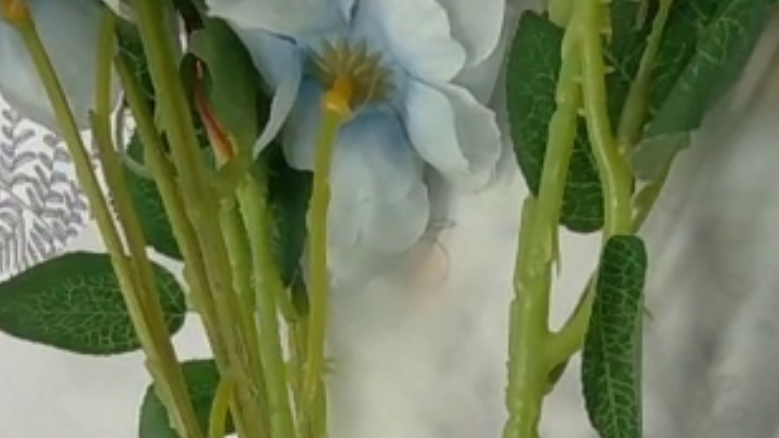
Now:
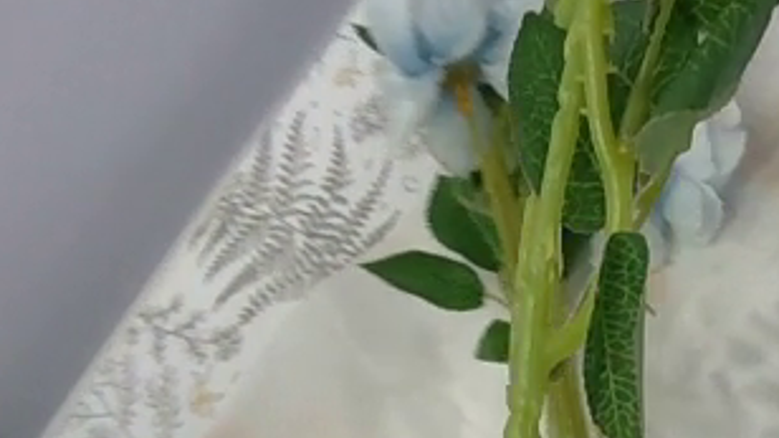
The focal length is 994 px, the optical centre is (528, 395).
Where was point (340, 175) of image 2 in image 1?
hidden
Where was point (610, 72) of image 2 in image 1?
moved
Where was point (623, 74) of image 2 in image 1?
moved
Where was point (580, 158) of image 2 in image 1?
moved
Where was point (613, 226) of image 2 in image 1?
moved
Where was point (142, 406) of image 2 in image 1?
out of view
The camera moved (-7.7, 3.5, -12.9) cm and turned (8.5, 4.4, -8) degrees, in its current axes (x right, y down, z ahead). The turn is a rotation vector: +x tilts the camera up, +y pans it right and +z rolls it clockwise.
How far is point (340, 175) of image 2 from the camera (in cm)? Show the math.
Match in image 1: hidden, so can't triangulate
Estimated depth ≈ 43.7 cm
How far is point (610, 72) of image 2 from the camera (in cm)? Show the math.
Match in image 1: it moved, so can't triangulate
Estimated depth ≈ 14.2 cm
